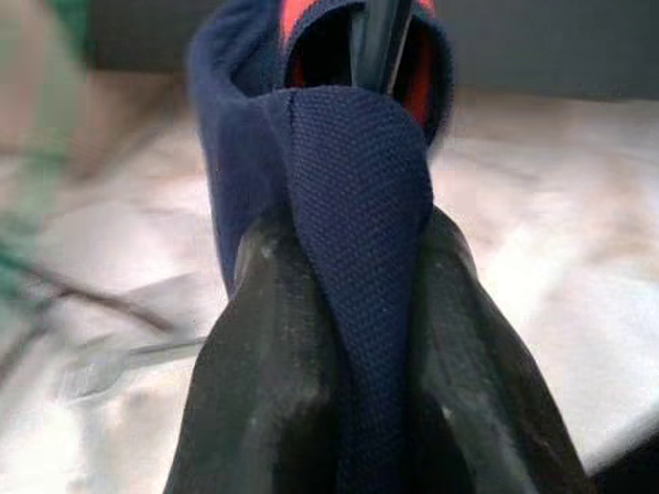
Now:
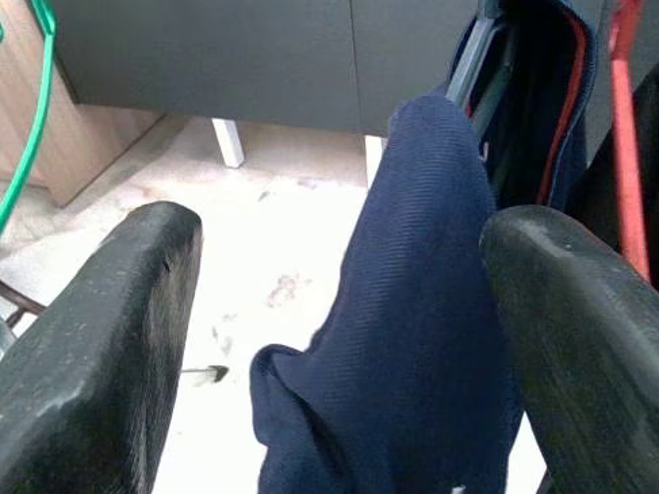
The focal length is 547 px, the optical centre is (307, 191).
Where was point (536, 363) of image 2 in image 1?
on the gripper
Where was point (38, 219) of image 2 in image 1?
[65, 193]
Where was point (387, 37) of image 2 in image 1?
out of view
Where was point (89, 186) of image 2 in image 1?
[113, 154]
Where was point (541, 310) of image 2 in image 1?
on the gripper
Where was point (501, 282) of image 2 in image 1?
on the gripper
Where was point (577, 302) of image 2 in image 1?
on the gripper
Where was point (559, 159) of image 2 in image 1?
moved
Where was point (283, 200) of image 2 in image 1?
hidden
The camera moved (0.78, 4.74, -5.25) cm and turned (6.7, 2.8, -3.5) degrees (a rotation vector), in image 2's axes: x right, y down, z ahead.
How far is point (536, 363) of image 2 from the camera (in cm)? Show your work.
Same point in image 1: it moves with the camera, so can't triangulate
Depth ≈ 8.2 cm
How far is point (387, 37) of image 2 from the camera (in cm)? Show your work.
Same point in image 1: out of view, so can't triangulate
Depth ≈ 89.1 cm
